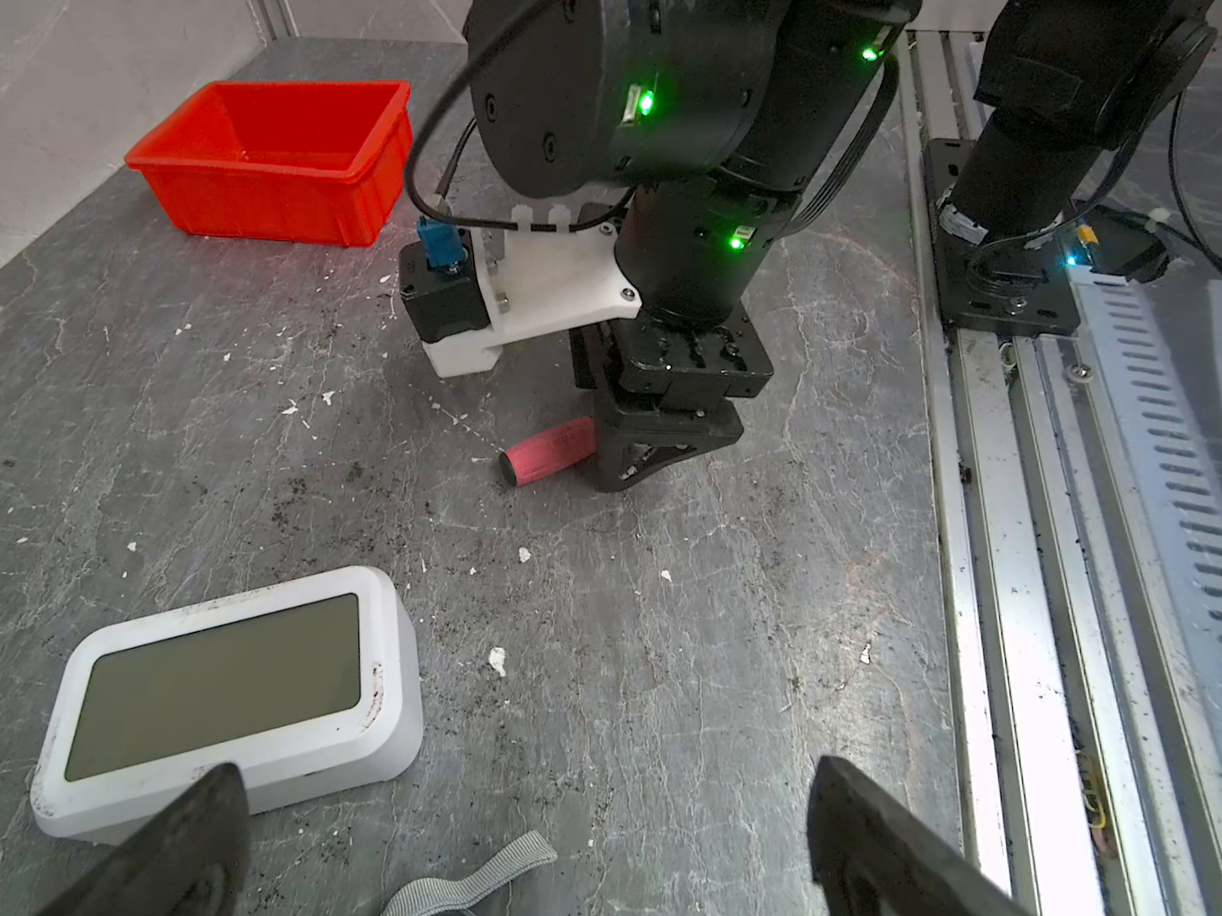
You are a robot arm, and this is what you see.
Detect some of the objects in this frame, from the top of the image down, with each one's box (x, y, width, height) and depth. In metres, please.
1. red plastic bin: [125, 81, 287, 165]; 0.513 m
2. white digital clock: [30, 566, 393, 277]; 0.221 m

